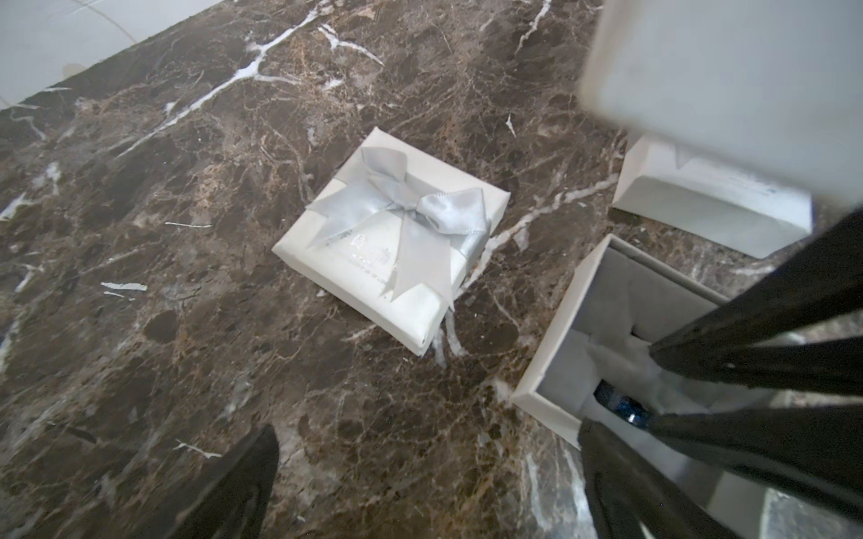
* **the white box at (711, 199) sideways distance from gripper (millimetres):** right: 134
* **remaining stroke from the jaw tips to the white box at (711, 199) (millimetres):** 79
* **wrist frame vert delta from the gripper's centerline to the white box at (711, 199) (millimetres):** up: 50
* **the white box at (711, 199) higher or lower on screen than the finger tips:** higher
